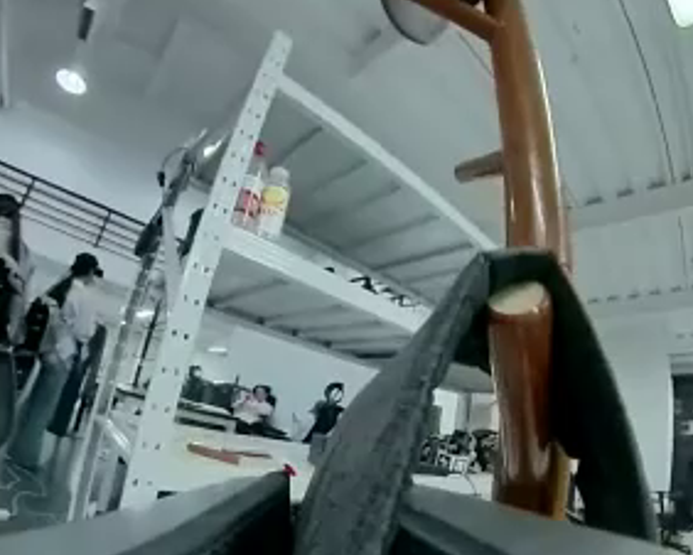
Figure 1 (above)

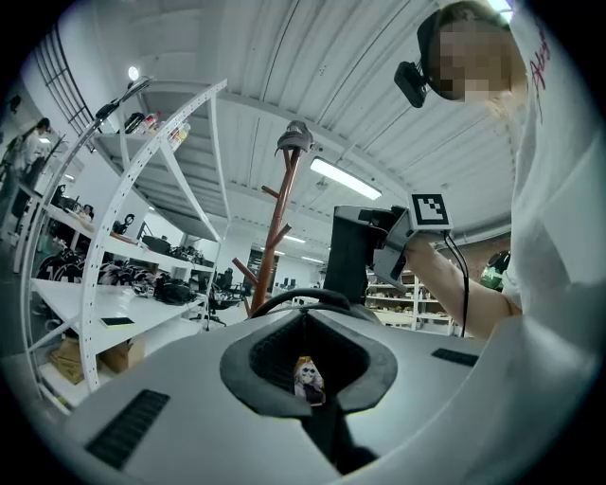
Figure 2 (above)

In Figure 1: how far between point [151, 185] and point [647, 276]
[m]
Approximately 7.01 metres.
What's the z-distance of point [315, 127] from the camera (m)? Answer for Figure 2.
The camera is 1.48 metres from point [315, 127].
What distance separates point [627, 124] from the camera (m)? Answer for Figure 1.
Somewhere near 1.87 metres.
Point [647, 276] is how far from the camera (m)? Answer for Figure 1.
It's about 3.33 metres away.
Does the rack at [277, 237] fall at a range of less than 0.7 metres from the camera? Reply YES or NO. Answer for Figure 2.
YES
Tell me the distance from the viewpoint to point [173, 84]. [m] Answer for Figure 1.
It's roughly 4.11 metres from the lens.
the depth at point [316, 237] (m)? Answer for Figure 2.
Estimated at 4.77 metres.
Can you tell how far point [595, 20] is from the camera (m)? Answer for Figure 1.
Depth: 1.38 metres.
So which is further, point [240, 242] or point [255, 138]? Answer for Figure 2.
Point [240, 242] is more distant.
